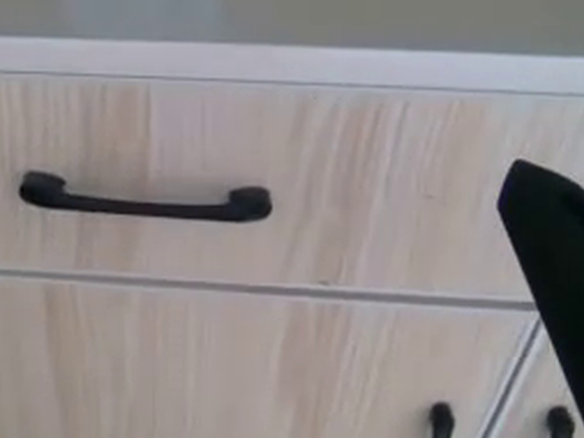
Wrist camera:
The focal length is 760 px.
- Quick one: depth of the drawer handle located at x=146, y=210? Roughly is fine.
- 37 cm
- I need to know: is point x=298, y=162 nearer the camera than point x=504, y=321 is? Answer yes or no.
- yes
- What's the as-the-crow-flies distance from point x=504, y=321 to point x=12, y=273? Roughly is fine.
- 28 cm
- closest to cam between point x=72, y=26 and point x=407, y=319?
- point x=72, y=26
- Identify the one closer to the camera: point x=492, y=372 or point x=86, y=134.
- point x=86, y=134
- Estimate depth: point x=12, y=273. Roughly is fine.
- 41 cm
